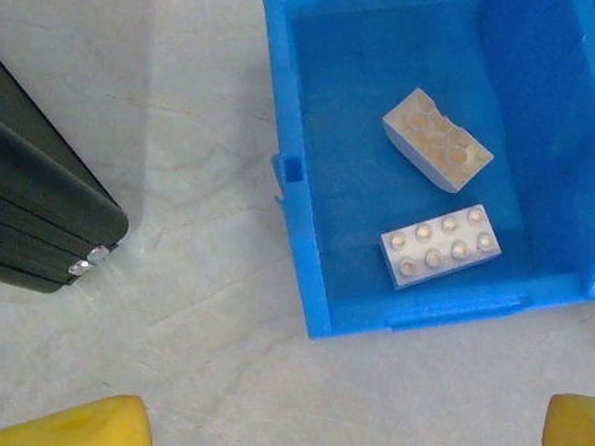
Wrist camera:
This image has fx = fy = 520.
1. If the cream-white lego at (x=441, y=148) were slid straight up to the top edge of the photo, would it still be in the left half?
no
2. Would the cream-white lego at (x=441, y=148) have to move leftward in the picture to reach its centre?
yes
